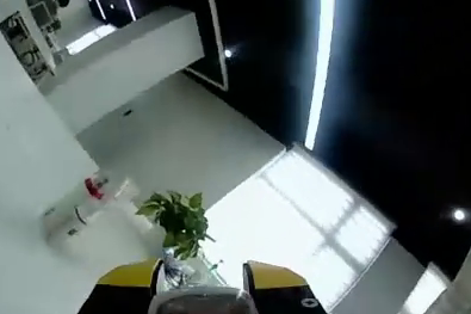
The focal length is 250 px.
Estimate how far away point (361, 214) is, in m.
2.414
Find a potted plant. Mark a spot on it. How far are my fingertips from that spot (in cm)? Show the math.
Where the fingertips would meet: at (195, 244), depth ~ 12.4 cm
Potted plant: at (177, 211), depth ~ 117.2 cm
Ahead = object depth - fingertip depth = 117.2 - 12.4 = 104.8 cm
Right of the fingertips ~ -11.0 cm
Down from the fingertips ~ 25.7 cm
Straight-line distance = sqrt(ahead**2 + right**2 + down**2) = sqrt(104.8**2 + (-11.0)**2 + 25.7**2) = 108.5 cm
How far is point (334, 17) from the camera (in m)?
1.491
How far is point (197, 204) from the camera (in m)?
1.311
